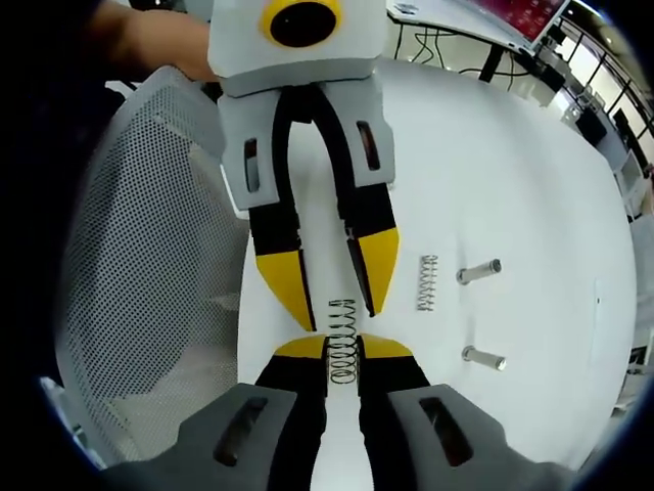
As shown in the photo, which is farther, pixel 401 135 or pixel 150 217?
pixel 401 135

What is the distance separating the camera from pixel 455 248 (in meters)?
0.197

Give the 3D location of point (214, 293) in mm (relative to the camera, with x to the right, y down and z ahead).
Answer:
(-139, 59, 215)

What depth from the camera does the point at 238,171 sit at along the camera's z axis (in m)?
0.091

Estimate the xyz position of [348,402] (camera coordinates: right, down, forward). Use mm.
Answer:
(12, 147, 158)

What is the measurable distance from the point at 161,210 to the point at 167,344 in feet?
0.432

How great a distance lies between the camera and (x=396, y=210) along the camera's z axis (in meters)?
0.212

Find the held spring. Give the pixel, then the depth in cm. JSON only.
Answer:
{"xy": [343, 343], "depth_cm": 11.3}

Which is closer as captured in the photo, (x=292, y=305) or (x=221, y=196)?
(x=292, y=305)

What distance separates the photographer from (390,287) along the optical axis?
0.189 meters

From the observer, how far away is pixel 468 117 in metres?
0.258

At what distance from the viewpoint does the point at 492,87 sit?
30.0 cm

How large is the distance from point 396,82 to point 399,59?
113 millimetres

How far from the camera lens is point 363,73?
0.081 metres

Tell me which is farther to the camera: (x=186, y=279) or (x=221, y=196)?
(x=221, y=196)

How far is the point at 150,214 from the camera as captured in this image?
0.465 ft

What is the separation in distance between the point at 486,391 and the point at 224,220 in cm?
35.6

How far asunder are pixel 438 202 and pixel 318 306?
16.4 centimetres
